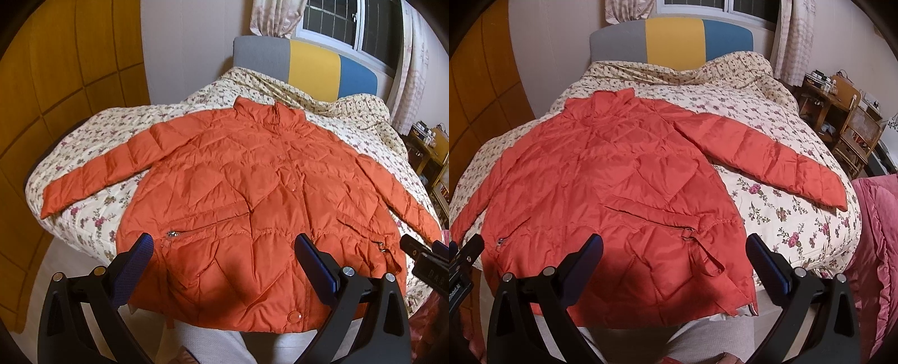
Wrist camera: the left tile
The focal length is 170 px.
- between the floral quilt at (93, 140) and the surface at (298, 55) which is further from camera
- The surface at (298, 55)
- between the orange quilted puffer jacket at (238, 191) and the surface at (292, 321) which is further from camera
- The orange quilted puffer jacket at (238, 191)
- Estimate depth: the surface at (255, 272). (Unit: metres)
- About 0.198m
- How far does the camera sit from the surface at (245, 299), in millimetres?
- About 180mm
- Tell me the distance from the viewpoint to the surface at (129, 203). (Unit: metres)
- About 0.263m
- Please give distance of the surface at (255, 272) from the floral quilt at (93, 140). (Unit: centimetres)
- About 65.8cm
